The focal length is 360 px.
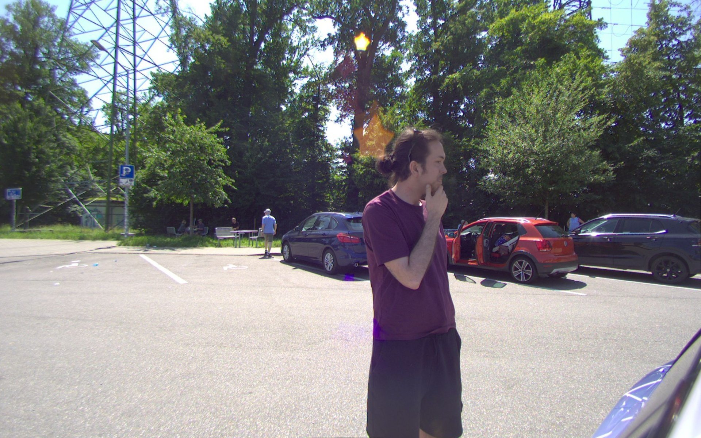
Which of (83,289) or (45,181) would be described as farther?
(45,181)

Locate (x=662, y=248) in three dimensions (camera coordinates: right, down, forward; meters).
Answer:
(7.45, 0.75, 8.53)

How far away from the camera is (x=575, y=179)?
1699cm

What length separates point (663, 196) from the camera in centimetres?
1998

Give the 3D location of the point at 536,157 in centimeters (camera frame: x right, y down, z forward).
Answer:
(889, -257, 1691)

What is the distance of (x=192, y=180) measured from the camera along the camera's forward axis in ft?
58.6

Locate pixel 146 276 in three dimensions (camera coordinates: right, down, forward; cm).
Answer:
(-477, 142, 867)

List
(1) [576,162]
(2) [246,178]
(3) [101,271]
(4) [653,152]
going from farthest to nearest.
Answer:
(2) [246,178] > (4) [653,152] > (1) [576,162] > (3) [101,271]

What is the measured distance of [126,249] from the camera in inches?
586

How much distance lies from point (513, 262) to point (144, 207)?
97.6ft

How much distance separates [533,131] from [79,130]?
57.9 metres

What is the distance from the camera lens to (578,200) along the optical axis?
1726cm

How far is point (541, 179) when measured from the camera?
57.5ft

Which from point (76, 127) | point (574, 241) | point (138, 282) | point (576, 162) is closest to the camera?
point (138, 282)

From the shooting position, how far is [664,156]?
63.0 ft

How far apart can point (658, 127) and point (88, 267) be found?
2846 centimetres

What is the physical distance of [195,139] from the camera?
1775 centimetres

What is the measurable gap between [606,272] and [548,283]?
2.88 metres

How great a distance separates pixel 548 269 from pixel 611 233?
117 inches

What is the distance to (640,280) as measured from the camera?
27.8ft

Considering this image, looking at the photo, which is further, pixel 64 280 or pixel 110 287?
pixel 64 280

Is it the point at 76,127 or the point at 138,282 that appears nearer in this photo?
the point at 138,282

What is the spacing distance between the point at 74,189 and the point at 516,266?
147ft
